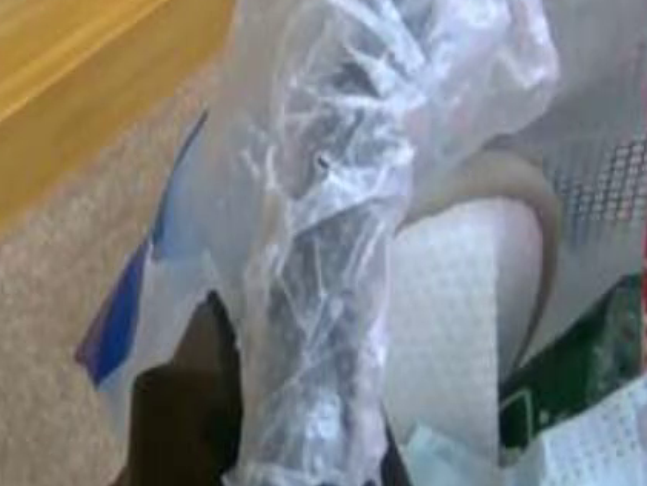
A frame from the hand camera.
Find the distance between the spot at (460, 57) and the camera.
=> About 0.130 m.
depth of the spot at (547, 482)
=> About 0.183 m.
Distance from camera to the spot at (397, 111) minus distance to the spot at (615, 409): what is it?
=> About -0.059 m.
